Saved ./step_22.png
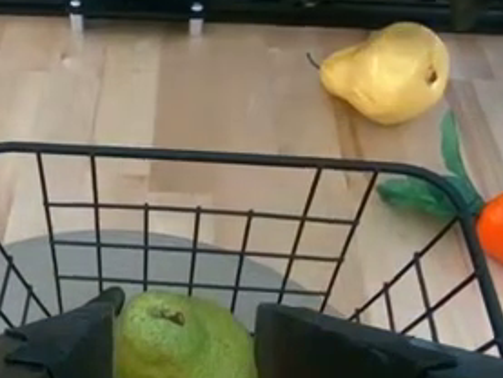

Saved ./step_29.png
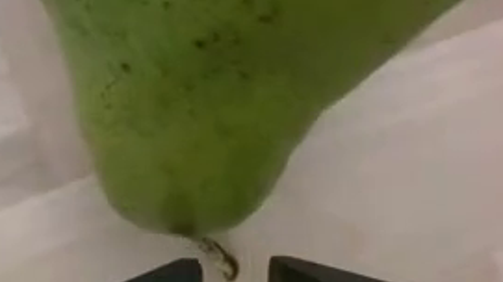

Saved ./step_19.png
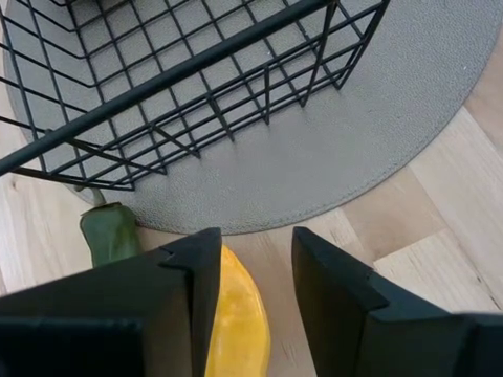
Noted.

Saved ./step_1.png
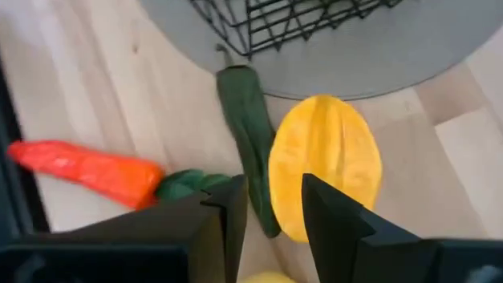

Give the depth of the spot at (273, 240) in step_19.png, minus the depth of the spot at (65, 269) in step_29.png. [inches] 4.2 inches
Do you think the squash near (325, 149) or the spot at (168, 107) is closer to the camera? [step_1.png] the squash near (325, 149)
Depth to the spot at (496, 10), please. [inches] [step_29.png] approx. 5.3 inches
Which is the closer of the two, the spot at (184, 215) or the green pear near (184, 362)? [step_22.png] the green pear near (184, 362)
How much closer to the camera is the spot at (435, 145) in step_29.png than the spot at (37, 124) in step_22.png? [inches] 12.1 inches
